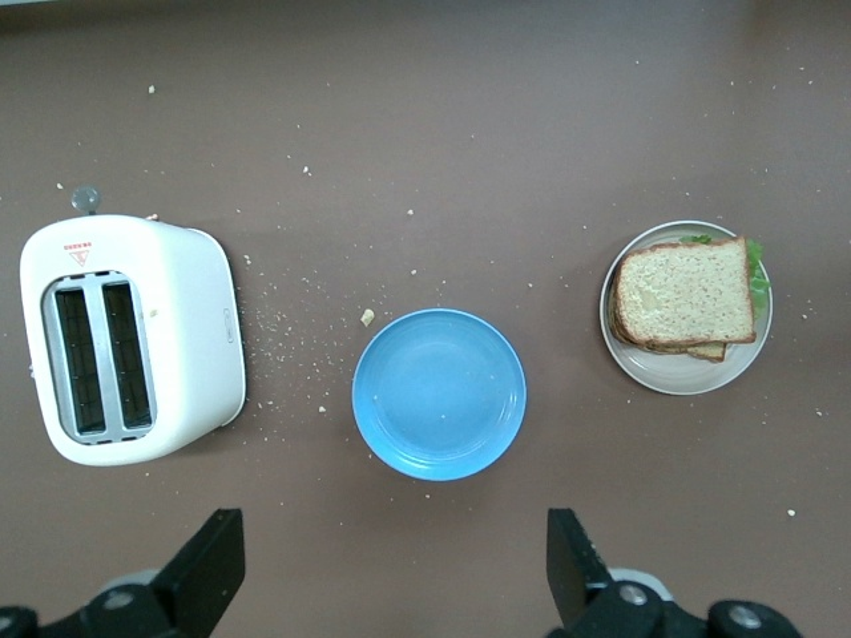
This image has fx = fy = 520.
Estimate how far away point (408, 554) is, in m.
0.620
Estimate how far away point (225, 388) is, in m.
0.542
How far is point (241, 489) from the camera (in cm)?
61.7
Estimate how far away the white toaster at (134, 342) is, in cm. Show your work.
Actual size: about 21.4 cm
Edges: (117, 216), (151, 459)
Apparent size = sqrt((151 - 117)^2 + (459 - 216)^2) = 245 px
Depth = focal length * actual size / apparent size = 520 * 21.4 / 245 = 45.4 cm
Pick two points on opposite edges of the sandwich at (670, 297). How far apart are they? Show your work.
Actual size: about 17.7 cm
Edges: (611, 295), (766, 301)
Apparent size = sqrt((766 - 611)^2 + (301 - 295)^2) = 155 px
